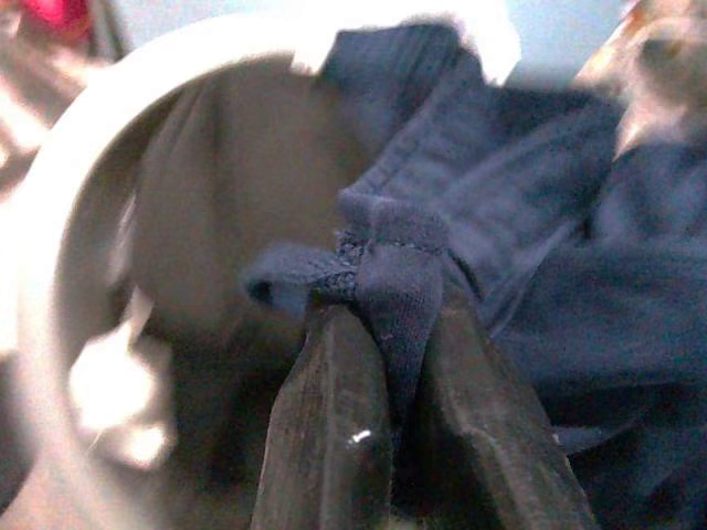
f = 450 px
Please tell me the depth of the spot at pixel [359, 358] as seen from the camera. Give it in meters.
0.056 meters or so.

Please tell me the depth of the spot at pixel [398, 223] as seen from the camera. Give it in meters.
0.066 meters or so.

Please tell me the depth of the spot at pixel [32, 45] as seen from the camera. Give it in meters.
0.850 meters or so.

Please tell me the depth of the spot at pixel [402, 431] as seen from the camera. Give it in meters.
0.067 meters or so.

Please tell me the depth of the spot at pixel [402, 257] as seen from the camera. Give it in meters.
0.065 meters or so.

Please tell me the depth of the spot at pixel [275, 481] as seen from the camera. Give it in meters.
0.051 meters or so.

